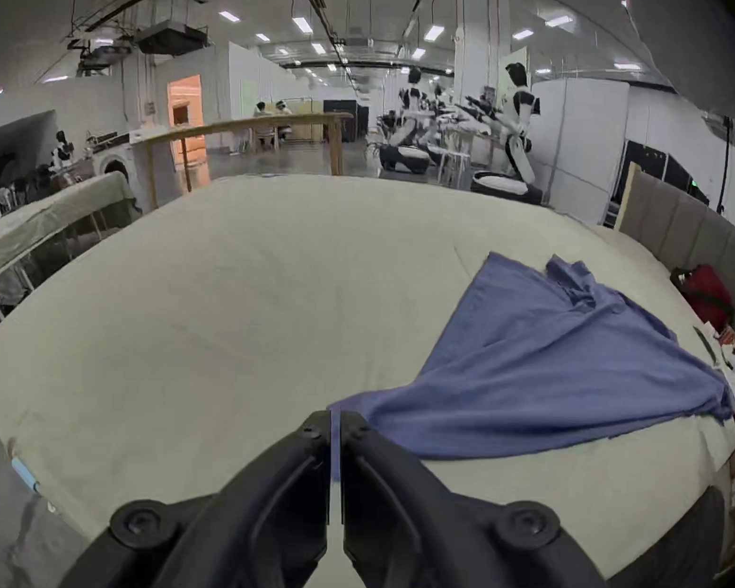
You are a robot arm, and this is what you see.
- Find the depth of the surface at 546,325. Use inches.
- 11.9 inches, roughly.
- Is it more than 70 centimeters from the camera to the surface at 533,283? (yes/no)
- No
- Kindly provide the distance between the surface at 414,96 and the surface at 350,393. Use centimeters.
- It's about 380.7 centimeters.
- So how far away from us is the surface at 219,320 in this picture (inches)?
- It's about 11.0 inches away.
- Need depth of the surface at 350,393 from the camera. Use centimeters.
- The surface at 350,393 sits about 22.2 centimeters away.
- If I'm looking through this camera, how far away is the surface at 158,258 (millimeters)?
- That's 395 millimeters.
